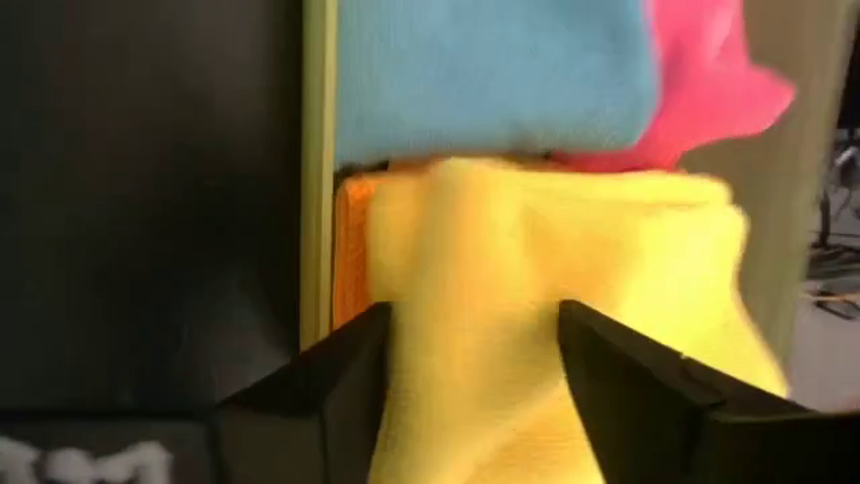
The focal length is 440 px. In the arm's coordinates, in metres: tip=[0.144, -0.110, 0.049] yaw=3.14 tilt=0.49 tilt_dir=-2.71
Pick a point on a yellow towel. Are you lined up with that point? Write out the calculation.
Yellow towel: at (500, 239)
Where the gripper would land: (475, 318)
Gap right in the picture ≈ 0.004 m
Gap up in the picture ≈ 0.020 m
Picture right, in the arm's axes = (cos(yaw), sin(yaw)) = (cos(3.14), sin(3.14)) = (-1.000, 0.002)
Picture up, in the arm's axes = (-sin(yaw), cos(yaw)) = (-0.002, -1.000)
Move = gap right × picture right + gap up × picture up = 0.004 × (-1.000, 0.002) + 0.020 × (-0.002, -1.000) = (-0.004, -0.020) m
Goal = tip + move = (0.144, -0.110) + (-0.004, -0.020) = (0.140, -0.130) m
Distance to move = √((-0.004)² + (-0.020)²) = 0.02040 m
Lined up (within 0.02 m)? 0.02040 ≥ 0.02, so no
